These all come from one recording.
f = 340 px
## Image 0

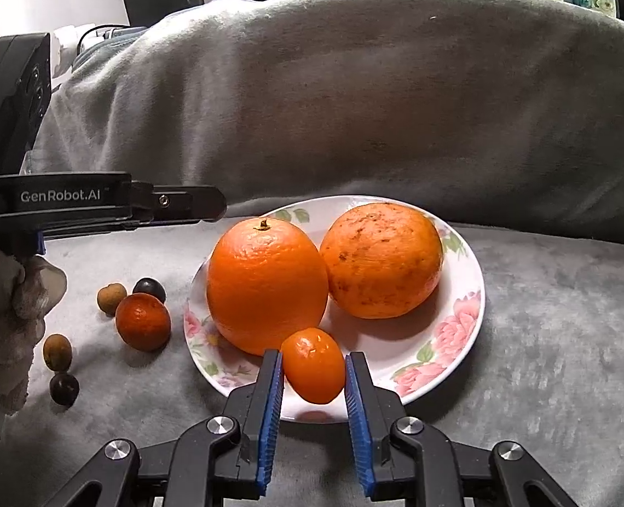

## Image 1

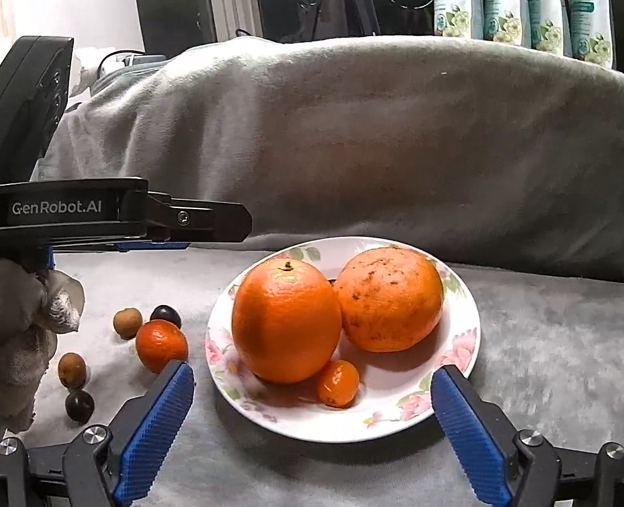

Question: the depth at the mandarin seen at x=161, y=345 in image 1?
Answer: 20.8 centimetres

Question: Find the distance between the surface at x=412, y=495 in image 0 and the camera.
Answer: 5.8 centimetres

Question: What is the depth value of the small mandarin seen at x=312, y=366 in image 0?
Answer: 11.0 centimetres

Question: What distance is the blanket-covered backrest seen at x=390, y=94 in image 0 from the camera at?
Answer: 22.1 centimetres

